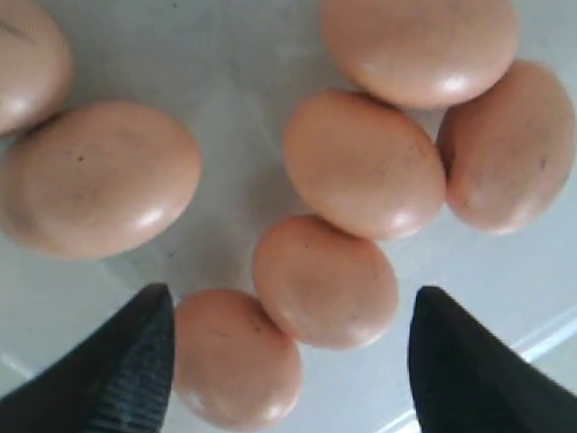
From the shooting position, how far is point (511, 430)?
74 millimetres

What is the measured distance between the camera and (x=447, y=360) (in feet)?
0.324

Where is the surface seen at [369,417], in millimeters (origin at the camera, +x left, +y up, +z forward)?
(-39, -95, 276)

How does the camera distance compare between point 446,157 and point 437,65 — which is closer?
point 437,65

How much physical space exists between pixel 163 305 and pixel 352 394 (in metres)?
0.179

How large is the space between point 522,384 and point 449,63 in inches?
3.68

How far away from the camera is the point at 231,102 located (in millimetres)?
189

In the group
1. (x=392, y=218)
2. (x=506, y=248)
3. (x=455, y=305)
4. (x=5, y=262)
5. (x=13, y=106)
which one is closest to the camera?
(x=455, y=305)

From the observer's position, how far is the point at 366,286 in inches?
7.08

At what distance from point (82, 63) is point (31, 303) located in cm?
8.9

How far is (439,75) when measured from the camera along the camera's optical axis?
5.94 inches

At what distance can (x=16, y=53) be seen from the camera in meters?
0.131

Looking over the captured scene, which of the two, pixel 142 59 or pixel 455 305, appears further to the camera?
pixel 142 59

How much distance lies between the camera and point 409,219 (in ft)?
0.564

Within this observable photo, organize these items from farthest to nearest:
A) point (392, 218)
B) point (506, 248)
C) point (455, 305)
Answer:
point (506, 248), point (392, 218), point (455, 305)

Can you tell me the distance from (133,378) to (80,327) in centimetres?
13.3

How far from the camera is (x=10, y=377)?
0.716ft

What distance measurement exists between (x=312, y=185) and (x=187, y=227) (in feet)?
0.204

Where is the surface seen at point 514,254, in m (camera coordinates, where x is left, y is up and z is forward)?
(-0.101, -0.017, 0.253)

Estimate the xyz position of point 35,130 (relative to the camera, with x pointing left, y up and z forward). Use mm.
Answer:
(68, 23, 152)

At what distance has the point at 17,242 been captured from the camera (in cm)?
15.1

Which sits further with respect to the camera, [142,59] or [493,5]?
[142,59]
